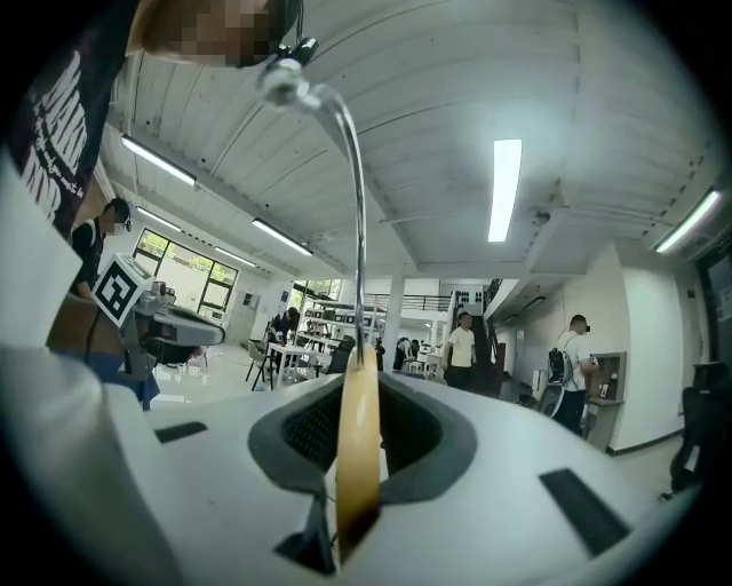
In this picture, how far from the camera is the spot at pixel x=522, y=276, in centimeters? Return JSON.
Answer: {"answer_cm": 238.1}
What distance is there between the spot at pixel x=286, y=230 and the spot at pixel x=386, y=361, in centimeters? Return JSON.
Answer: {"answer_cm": 305.3}
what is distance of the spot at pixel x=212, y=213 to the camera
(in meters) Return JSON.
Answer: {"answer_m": 2.592}
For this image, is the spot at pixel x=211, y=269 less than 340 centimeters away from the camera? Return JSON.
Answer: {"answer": false}
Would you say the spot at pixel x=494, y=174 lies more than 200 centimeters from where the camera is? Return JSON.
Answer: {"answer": false}
